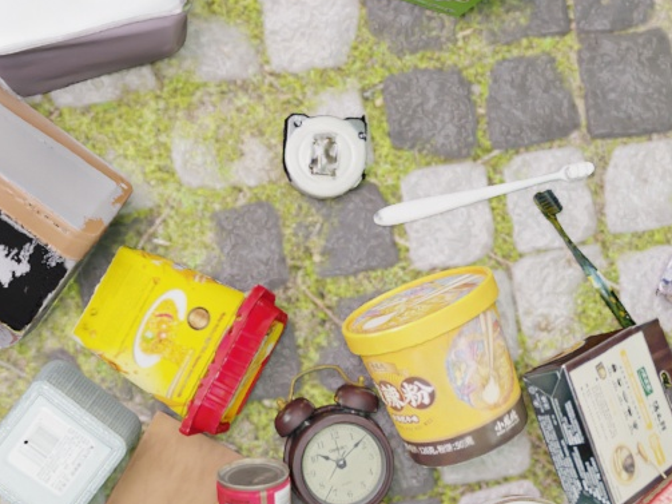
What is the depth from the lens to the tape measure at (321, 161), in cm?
94.4
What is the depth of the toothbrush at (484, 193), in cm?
96.3
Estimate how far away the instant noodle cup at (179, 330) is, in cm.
88.8
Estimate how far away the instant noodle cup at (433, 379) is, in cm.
90.3
